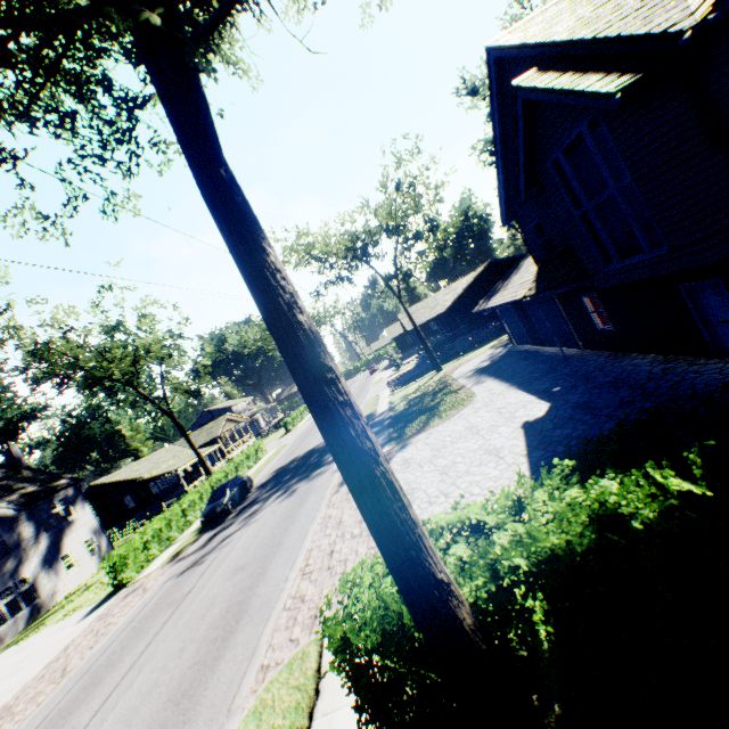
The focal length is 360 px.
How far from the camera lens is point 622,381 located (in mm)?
11633

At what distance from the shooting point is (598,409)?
10695 millimetres

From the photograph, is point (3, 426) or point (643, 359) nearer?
point (643, 359)

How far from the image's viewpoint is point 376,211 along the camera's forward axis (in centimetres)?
3388

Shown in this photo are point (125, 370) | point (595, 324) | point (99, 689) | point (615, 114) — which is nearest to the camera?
point (615, 114)

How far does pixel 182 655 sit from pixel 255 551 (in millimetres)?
4528

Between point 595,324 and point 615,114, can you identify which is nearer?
point 615,114

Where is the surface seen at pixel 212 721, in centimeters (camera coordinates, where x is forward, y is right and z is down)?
(700, -292, 686)

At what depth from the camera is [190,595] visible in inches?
536

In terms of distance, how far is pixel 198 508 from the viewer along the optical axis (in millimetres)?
26422

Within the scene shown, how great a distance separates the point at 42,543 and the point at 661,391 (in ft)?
120

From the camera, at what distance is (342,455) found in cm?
376

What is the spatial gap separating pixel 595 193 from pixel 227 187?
11.4m

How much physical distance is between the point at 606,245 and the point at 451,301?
2947 centimetres

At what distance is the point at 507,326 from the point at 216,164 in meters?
24.6

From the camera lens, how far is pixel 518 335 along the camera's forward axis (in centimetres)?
2434

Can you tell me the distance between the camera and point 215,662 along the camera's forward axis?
876 cm

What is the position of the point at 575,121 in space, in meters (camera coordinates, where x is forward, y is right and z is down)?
(8.64, 5.01, -5.76)

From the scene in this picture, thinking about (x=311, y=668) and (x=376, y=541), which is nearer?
(x=376, y=541)

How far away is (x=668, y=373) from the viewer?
1058 cm

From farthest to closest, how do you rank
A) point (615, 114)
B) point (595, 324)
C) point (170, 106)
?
point (595, 324), point (615, 114), point (170, 106)

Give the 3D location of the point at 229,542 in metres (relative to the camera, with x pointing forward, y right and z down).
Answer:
(17.19, -6.36, 8.41)

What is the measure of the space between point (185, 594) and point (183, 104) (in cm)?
1621
